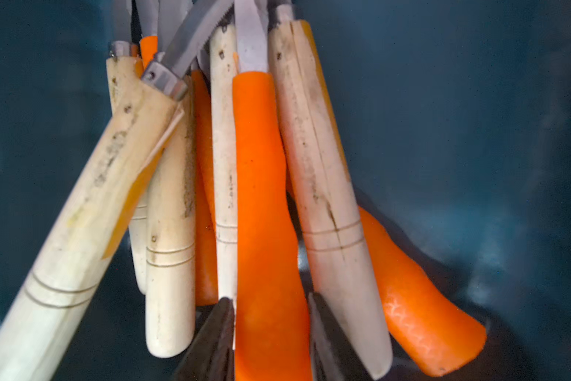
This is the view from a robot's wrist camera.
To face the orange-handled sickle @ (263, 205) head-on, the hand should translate zero centimetres left and four centimetres up.
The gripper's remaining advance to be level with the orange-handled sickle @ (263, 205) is one centimetre.
